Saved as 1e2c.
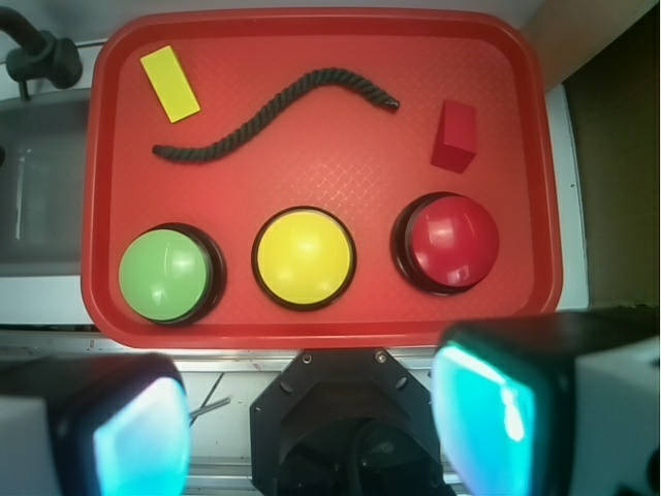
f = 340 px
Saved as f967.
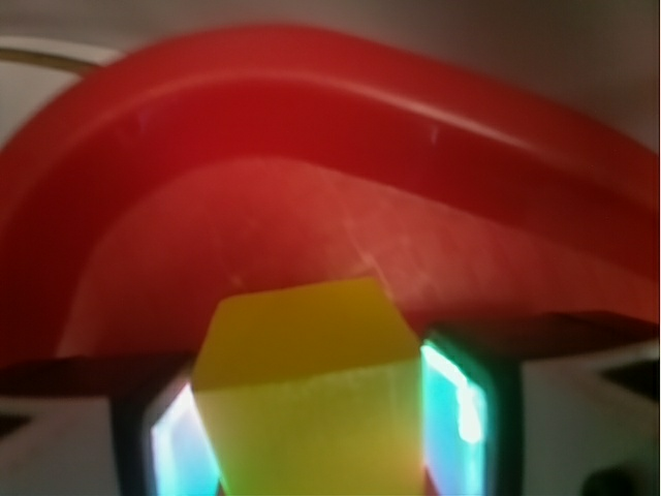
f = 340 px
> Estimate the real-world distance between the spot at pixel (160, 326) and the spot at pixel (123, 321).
The direct distance between the spot at pixel (160, 326) and the spot at pixel (123, 321) works out to 0.7 cm.
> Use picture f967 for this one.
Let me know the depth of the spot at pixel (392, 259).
The distance between the lens and the spot at pixel (392, 259) is 6.3 cm.
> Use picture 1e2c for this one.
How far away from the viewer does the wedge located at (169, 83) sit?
The image puts the wedge located at (169, 83) at a depth of 29.0 cm.
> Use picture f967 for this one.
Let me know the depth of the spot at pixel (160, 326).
The distance from the camera to the spot at pixel (160, 326) is 6.4 cm.
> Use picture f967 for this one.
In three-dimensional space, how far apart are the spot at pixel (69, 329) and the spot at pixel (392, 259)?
In the real scene, the spot at pixel (69, 329) and the spot at pixel (392, 259) are separated by 6.3 cm, point to point.
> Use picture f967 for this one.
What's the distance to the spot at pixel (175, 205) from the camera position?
From where the picture was taken, the spot at pixel (175, 205) is about 6.2 cm away.
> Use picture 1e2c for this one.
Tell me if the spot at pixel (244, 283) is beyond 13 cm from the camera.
Yes.
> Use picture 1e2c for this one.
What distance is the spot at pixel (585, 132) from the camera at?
In camera coordinates, the spot at pixel (585, 132) has a depth of 30.2 cm.
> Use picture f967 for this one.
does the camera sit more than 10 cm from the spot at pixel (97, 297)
No.
